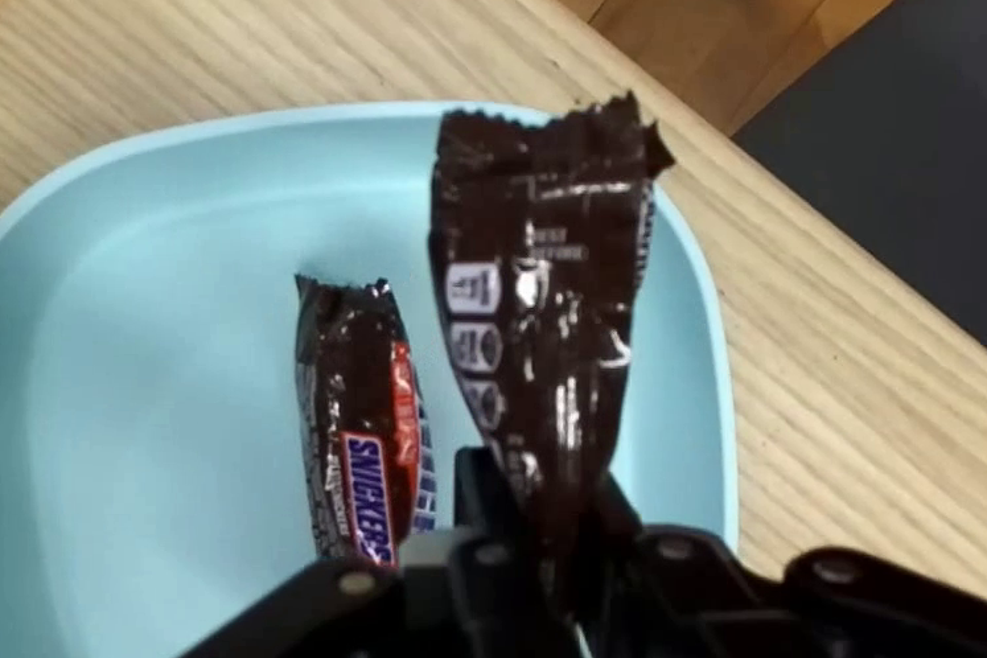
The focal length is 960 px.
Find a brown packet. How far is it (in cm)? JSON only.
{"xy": [537, 313], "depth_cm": 13.6}
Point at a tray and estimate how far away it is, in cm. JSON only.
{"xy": [148, 407], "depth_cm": 24.5}
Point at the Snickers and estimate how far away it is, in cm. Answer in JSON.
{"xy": [358, 447], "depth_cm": 22.1}
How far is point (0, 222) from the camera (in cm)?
20.5
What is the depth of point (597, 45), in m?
0.246
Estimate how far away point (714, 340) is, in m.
0.231
